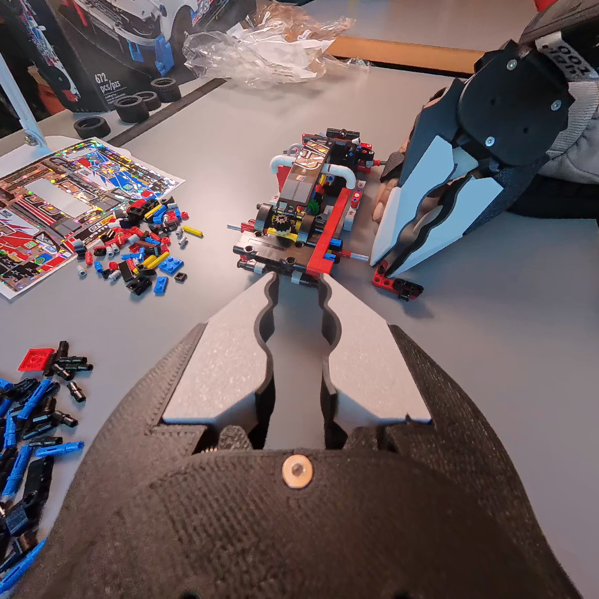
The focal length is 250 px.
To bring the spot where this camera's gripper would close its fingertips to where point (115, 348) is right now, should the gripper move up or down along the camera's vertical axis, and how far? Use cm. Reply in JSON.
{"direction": "down", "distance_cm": 5.2}

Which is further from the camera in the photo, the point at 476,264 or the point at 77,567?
the point at 476,264

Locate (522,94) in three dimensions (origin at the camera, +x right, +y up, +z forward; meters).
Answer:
(0.145, 0.134, 0.163)

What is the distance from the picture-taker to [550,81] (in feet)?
0.526

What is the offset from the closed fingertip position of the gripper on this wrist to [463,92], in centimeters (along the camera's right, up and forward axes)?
(10.8, 12.2, 1.3)

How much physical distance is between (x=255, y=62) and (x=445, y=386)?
1.686 feet

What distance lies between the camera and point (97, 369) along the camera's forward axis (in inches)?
7.14

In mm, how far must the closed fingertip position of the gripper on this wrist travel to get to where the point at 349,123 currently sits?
358

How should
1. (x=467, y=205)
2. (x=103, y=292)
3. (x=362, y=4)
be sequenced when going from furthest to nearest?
(x=362, y=4)
(x=103, y=292)
(x=467, y=205)

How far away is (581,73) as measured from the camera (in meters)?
0.144

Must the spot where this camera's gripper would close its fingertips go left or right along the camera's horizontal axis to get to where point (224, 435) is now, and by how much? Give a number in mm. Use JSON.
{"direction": "left", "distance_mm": 18}

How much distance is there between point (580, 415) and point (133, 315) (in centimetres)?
32.6

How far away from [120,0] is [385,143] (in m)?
0.433

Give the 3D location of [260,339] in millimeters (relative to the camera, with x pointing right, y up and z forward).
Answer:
(-14, -14, 89)

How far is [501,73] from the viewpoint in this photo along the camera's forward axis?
16.1 centimetres

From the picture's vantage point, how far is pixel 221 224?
266mm

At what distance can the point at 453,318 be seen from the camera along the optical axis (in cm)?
20.3

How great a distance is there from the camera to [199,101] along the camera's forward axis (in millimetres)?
438

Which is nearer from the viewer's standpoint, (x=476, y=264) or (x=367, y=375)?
(x=367, y=375)

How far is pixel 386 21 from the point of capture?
22.70 inches

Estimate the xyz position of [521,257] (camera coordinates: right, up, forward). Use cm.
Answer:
(21.0, 4.0, 23.8)

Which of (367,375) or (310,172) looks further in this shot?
(310,172)

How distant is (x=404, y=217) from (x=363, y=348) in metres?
0.150

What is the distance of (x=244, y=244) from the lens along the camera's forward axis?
18.4 centimetres

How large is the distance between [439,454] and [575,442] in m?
0.177

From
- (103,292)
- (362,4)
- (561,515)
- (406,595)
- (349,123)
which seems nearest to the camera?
(406,595)
